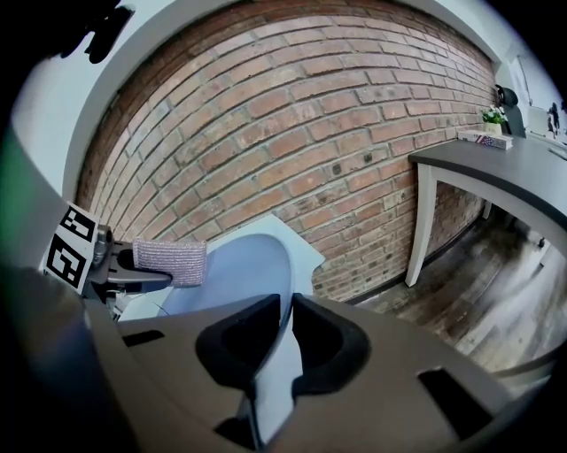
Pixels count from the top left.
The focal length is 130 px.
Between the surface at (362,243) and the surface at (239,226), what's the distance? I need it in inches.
Approx. 18.3 inches.
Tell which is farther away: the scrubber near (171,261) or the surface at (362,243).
The surface at (362,243).
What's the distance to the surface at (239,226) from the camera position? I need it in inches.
Approx. 16.6 inches.
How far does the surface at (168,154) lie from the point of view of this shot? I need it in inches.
Approx. 11.6 inches.
